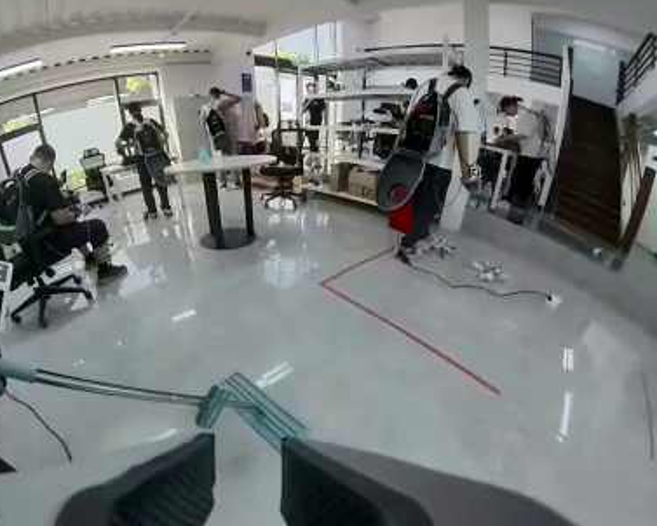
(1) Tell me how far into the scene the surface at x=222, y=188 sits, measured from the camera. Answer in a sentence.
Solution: Seen from the camera, the surface at x=222, y=188 lies at a depth of 3.73 meters.
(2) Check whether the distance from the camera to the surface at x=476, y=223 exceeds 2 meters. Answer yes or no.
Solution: yes
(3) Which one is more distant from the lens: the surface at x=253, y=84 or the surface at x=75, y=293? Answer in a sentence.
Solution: In terms of distance to the camera, between the surface at x=253, y=84 and the surface at x=75, y=293 the larger belongs to the surface at x=253, y=84.
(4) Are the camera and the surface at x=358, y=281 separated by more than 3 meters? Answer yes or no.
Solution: no
